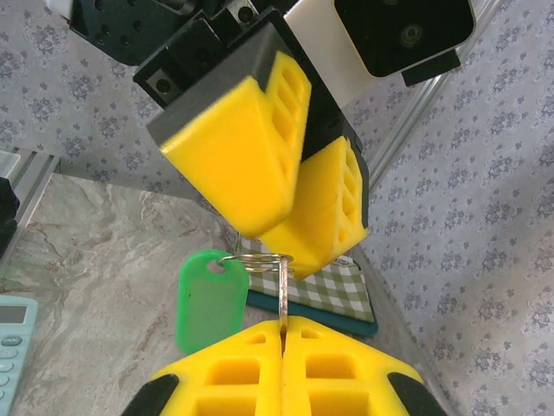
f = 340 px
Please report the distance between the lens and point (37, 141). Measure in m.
0.667

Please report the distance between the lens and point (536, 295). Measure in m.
0.539

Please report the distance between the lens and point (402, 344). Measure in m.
0.680

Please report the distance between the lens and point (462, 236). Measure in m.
0.672

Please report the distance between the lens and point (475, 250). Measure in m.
0.643

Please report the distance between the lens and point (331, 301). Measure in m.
0.674

